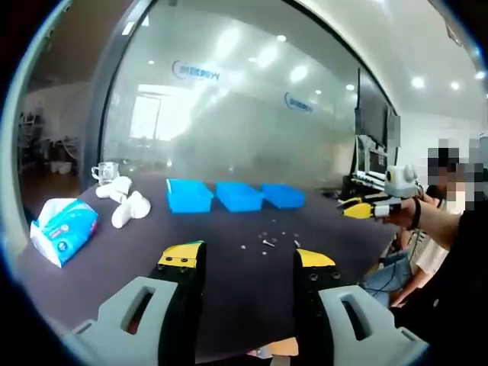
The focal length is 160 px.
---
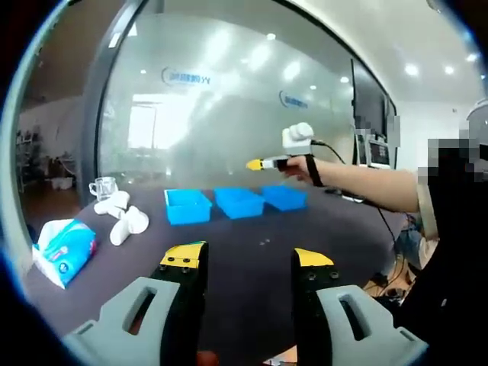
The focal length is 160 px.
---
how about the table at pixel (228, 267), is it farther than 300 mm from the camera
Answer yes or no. No
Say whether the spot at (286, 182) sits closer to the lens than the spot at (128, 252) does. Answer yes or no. No
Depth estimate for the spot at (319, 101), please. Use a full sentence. The depth at the spot at (319, 101) is 1015 mm.
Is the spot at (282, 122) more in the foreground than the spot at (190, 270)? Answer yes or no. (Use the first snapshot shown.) No
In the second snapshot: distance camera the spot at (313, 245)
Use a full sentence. The spot at (313, 245) sits 315 mm from the camera.
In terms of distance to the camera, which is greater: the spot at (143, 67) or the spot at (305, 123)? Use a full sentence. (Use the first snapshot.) Seen from the camera, of the spot at (143, 67) and the spot at (305, 123) the further one is the spot at (305, 123).
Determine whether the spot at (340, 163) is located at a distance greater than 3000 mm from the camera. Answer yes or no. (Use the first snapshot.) No
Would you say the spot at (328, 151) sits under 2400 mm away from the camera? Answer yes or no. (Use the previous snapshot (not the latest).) Yes
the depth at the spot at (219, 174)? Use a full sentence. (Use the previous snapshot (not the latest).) The camera is separated from the spot at (219, 174) by 795 mm.
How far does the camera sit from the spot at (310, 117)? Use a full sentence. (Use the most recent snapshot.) The spot at (310, 117) lies at roughly 995 mm from the camera.
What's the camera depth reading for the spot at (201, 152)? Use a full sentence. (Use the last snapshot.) The camera is separated from the spot at (201, 152) by 721 mm.
